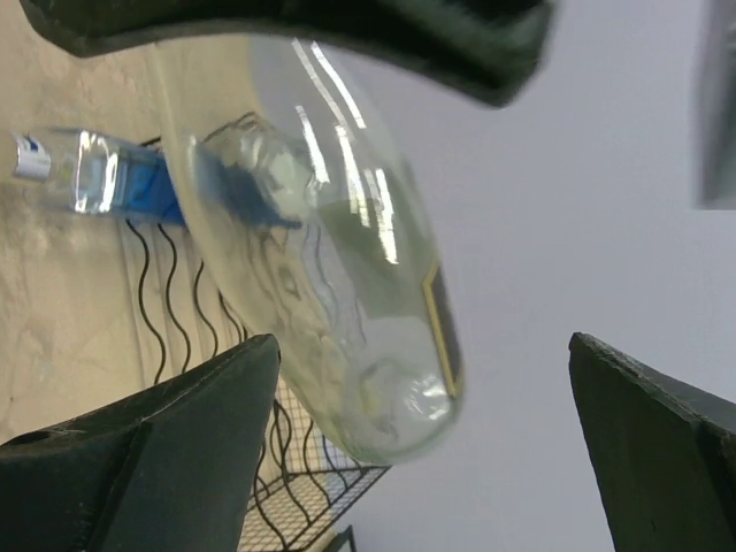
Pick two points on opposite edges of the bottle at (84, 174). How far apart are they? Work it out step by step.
Actual span ≈ 5.9 cm
Edge pixels: (79, 212), (90, 131)
Span in pixels = √((90 - 79)² + (212 - 131)²) = 82 px
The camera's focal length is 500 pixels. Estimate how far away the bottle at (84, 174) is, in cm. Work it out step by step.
Depth = focal length · actual span / span in pixels = 500 · 5.9 / 82 = 36.0 cm
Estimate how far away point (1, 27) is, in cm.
39.1
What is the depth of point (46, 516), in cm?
5.9
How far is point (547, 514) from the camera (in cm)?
66.0
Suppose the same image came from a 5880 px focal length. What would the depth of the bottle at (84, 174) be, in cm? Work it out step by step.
Depth = focal length · actual span / span in pixels = 5880 · 5.9 / 82 = 423.1 cm
